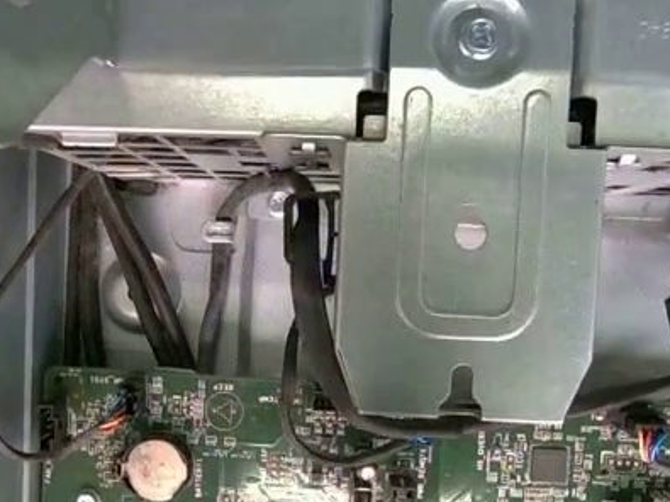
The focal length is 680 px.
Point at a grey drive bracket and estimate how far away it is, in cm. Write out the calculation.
Pixel: (472, 212)
Edge pixels: (344, 188), (599, 200)
Size in the image = sqrt((599 - 344)^2 + (200 - 188)^2) = 255 px
Actual size ≈ 4.8 cm
Depth = focal length * actual size / size in the image = 680 * 4.8 / 255 = 12.8 cm
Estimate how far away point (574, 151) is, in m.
0.124
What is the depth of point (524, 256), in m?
0.126
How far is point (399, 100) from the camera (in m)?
0.126
